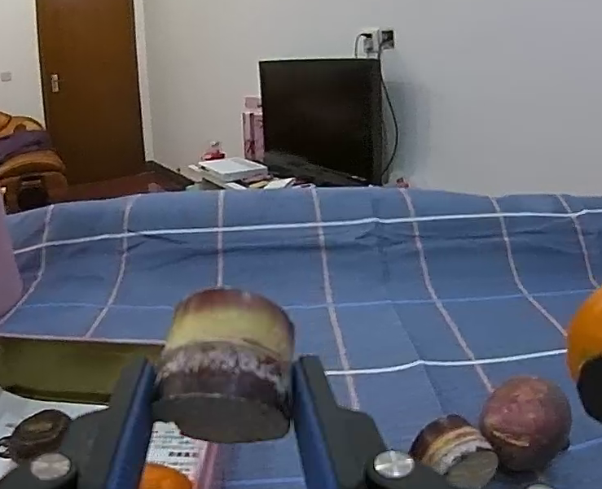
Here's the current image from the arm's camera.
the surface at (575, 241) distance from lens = 45 cm
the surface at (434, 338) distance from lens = 35 cm
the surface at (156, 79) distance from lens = 399 cm
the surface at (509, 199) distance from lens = 47 cm
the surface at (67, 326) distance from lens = 34 cm
